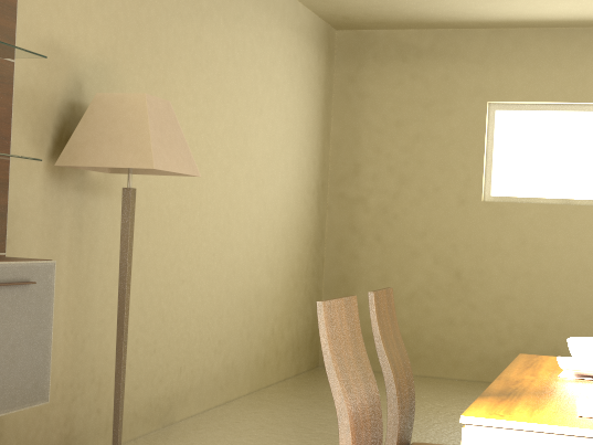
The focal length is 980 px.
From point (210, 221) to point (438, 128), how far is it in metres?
2.89

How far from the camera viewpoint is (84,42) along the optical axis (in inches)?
187

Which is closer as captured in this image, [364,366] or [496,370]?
[364,366]

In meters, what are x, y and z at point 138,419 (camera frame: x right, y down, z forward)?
(-0.88, 1.10, 5.45)

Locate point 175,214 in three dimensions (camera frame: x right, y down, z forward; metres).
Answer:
(-0.71, -0.04, 5.78)

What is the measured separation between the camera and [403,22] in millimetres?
8260

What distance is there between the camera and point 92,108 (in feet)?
14.7

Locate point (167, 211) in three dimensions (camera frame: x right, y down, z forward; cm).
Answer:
(-75, -6, 568)

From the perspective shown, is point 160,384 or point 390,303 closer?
point 390,303

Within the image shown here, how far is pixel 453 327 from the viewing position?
328 inches

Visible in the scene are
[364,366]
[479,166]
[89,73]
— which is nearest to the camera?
[364,366]

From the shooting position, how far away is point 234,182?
6630 mm

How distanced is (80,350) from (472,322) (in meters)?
4.30

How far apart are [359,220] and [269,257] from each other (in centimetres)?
148

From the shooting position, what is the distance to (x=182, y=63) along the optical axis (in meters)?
5.79

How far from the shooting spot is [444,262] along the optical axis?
329 inches

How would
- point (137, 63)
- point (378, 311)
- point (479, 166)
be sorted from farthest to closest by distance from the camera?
point (479, 166)
point (137, 63)
point (378, 311)

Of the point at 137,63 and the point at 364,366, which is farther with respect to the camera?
the point at 137,63

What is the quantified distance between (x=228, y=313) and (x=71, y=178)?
219 cm

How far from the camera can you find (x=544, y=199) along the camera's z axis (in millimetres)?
8197

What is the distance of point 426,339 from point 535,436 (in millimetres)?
6215

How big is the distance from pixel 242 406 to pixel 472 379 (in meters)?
2.51

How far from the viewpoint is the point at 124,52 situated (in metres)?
5.12
